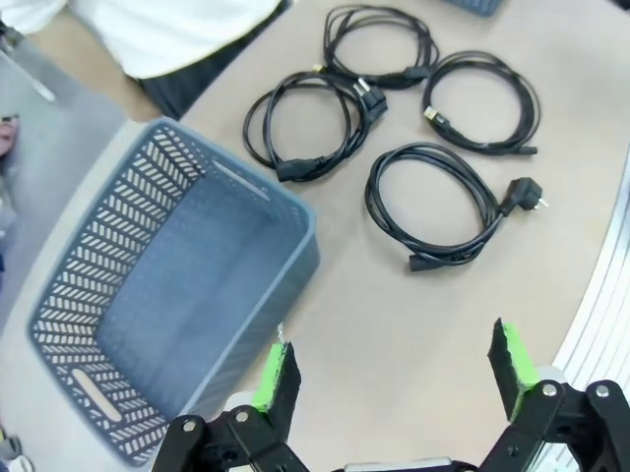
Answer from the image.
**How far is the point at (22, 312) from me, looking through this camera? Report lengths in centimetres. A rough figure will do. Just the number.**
46

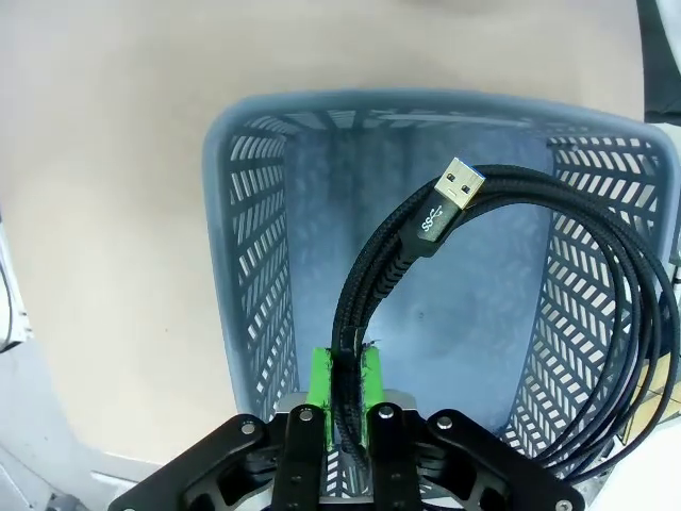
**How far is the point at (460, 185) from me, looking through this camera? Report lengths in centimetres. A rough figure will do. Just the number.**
11

